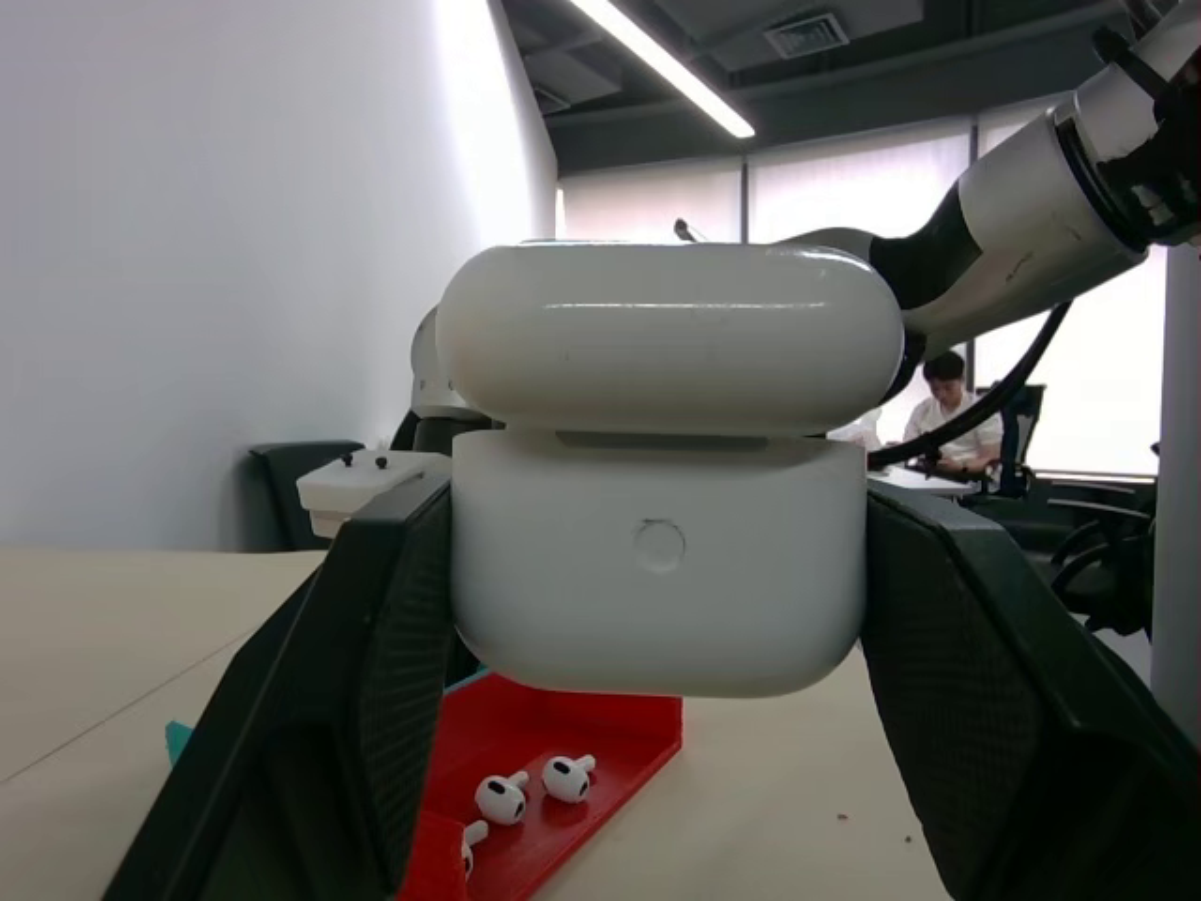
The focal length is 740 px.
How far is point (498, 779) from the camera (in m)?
0.270
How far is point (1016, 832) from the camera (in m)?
0.062
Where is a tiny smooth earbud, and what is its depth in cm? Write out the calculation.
Location: (498, 796)
Edges: (475, 798), (524, 798)
Apparent size = 524 − 475 = 49 px
Actual size ≈ 1.8 cm
Depth = focal length × actual size ÷ apparent size = 740 × 1.8 ÷ 49 = 27.2 cm
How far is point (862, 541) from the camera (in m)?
0.088
